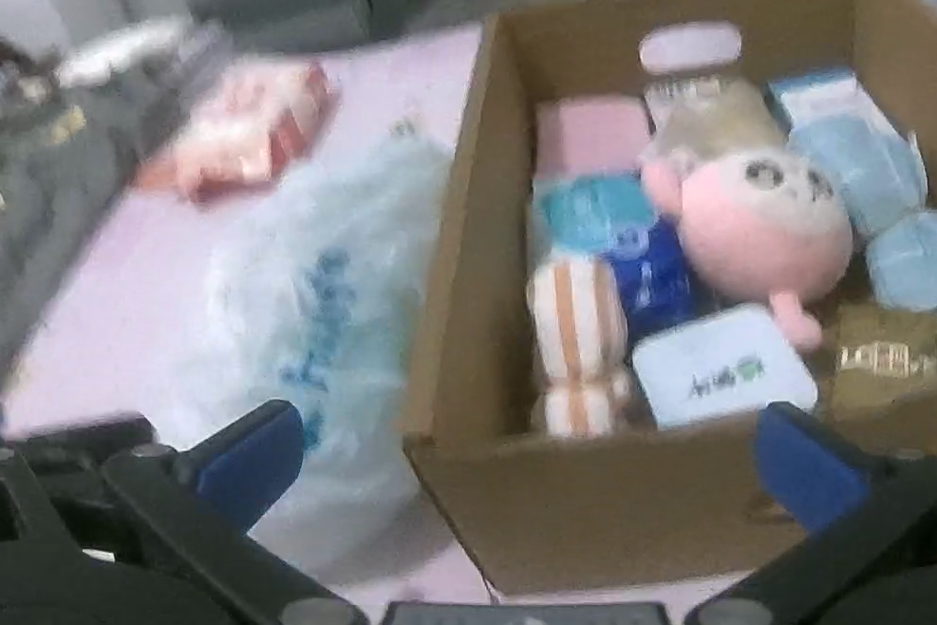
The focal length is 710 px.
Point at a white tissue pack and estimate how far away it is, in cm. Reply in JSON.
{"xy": [721, 376], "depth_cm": 26.4}
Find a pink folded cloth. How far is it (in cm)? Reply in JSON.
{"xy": [592, 129], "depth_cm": 49.8}
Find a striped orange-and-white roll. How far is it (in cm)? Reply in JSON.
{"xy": [578, 329], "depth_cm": 29.7}
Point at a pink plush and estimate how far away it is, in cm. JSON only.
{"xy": [763, 234], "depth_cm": 32.1}
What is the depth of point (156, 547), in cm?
6.7
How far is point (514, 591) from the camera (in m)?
0.264
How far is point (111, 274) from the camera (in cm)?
53.2
